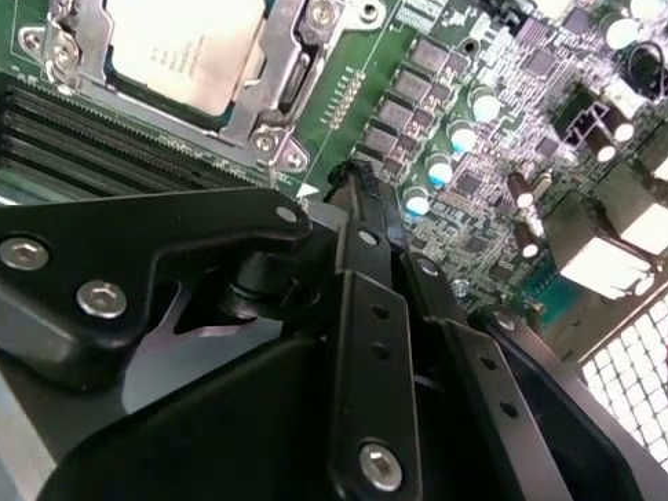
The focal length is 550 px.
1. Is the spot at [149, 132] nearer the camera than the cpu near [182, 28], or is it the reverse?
The cpu near [182, 28]
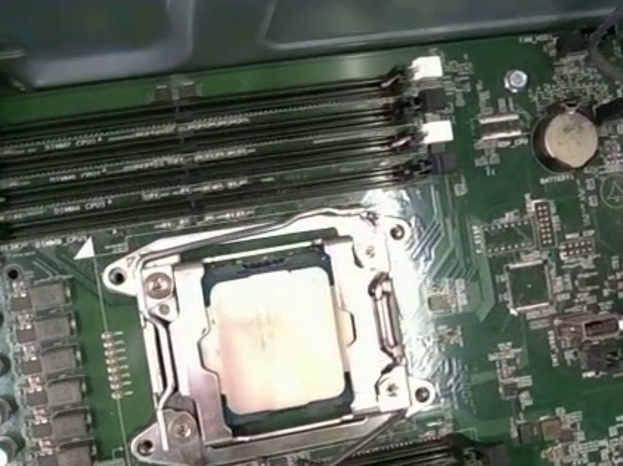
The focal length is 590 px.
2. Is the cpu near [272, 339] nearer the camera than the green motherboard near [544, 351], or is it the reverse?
The cpu
